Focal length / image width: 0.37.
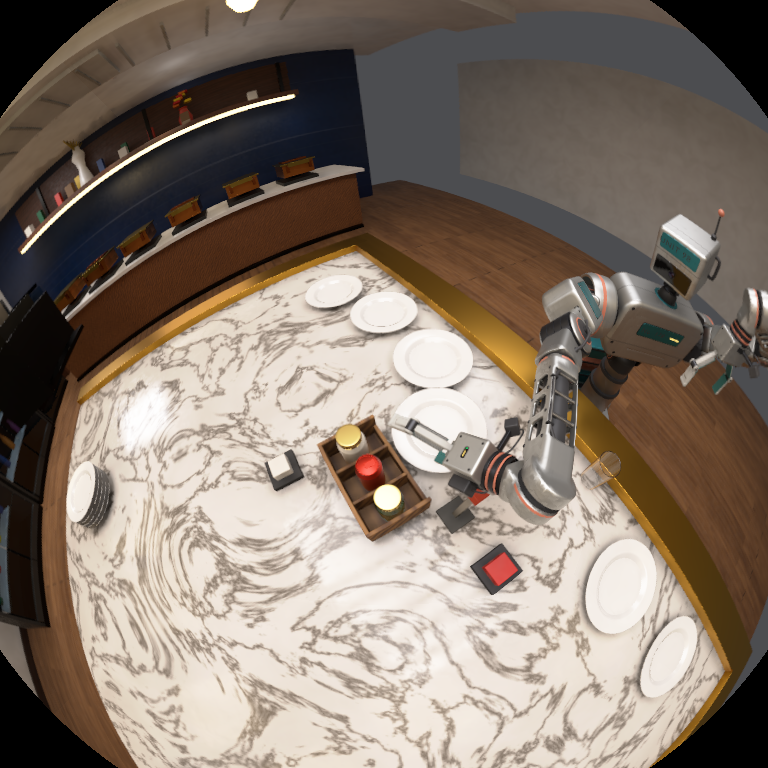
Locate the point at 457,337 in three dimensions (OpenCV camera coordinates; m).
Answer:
(0.252, -0.159, 0.934)

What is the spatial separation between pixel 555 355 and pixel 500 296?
2488mm

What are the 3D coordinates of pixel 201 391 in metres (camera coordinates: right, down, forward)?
(-0.701, 0.029, 0.926)

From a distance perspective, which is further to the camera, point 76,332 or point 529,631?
point 76,332

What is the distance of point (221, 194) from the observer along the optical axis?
144.58 inches

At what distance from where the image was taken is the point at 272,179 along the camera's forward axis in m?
3.99

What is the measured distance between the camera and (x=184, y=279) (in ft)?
10.04

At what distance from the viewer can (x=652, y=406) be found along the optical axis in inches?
64.03

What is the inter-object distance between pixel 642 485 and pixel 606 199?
20.373ft

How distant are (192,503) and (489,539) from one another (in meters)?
0.83

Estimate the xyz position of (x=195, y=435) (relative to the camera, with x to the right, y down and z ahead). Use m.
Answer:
(-0.647, 0.177, 0.807)

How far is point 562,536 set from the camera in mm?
527

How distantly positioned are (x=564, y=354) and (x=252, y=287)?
4.536 feet

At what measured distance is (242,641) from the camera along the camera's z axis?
1.385ft

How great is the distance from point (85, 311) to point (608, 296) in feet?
17.10

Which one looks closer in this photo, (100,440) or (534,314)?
(100,440)

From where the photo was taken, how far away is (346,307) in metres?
1.12

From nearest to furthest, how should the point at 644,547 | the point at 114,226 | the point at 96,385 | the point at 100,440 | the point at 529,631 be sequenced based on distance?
the point at 529,631 → the point at 644,547 → the point at 100,440 → the point at 96,385 → the point at 114,226

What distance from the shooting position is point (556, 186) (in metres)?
4.34

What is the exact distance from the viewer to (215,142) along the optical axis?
2.91 metres

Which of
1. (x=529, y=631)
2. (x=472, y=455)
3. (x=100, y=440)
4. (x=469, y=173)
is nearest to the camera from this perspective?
(x=472, y=455)

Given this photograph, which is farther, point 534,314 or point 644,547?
point 534,314

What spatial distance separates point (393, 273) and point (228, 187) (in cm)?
322.3
